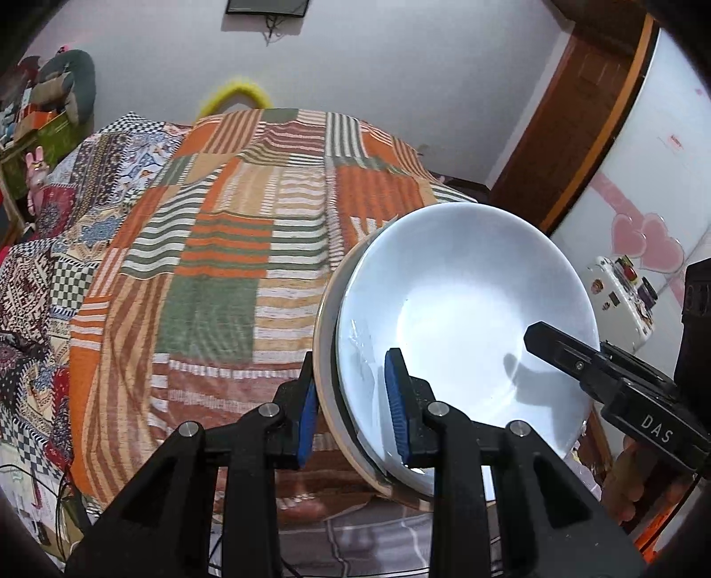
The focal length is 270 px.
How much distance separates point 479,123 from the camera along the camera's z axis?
1628 mm

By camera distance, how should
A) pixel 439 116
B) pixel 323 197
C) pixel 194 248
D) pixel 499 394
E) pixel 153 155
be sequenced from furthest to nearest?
1. pixel 439 116
2. pixel 153 155
3. pixel 323 197
4. pixel 194 248
5. pixel 499 394

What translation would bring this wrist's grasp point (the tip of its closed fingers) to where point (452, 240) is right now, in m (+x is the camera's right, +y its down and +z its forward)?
(0.052, -0.060, 0.008)

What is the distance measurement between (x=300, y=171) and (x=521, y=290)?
0.42 metres

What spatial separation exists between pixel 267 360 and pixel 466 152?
218.4 centimetres

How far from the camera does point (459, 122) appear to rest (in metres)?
1.59

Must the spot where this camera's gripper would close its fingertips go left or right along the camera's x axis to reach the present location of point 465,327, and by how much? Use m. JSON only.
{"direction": "right", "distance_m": 0.062}

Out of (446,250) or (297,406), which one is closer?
(297,406)

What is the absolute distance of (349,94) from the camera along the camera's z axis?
1.27 meters

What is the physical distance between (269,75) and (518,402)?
1574 mm

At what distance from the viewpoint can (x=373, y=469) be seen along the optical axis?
8.1 cm

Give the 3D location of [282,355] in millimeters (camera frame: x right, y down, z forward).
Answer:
(-72, 66, 252)

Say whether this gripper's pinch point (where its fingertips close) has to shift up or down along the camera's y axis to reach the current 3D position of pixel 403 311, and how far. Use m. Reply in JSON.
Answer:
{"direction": "up", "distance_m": 0.023}

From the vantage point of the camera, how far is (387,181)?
46.0 cm

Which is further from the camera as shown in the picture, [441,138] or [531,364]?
[441,138]

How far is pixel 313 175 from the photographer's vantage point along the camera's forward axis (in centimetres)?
43.9

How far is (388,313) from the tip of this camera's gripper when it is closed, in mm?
27

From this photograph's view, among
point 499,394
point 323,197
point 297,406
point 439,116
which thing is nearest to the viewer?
point 297,406

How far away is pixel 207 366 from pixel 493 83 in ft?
7.20

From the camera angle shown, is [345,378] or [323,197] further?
[323,197]

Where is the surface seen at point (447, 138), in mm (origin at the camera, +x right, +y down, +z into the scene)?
(662, -1083, 1691)

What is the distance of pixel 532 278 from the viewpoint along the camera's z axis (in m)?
0.14

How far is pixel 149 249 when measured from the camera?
0.953ft

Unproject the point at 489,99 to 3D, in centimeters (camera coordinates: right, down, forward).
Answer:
(96.8, -136.5, 146.6)

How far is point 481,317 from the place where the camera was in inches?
5.87

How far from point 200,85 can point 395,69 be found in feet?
3.55

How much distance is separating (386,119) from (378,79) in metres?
0.29
